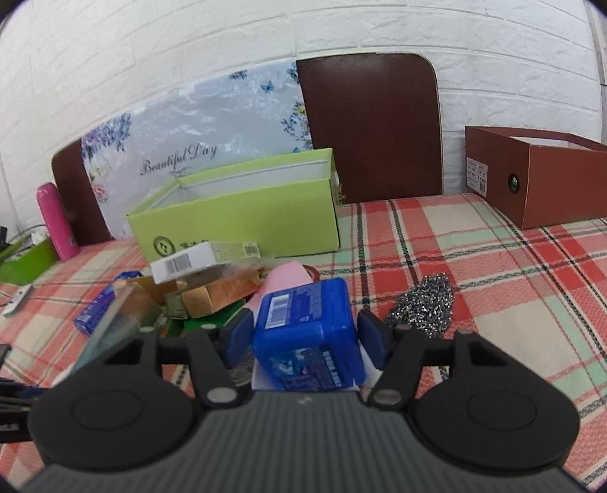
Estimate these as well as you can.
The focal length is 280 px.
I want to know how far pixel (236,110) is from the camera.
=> Close to 406 mm.
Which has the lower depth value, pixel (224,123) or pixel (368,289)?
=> Should be pixel (368,289).
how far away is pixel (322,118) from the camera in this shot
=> Maybe 403 mm.
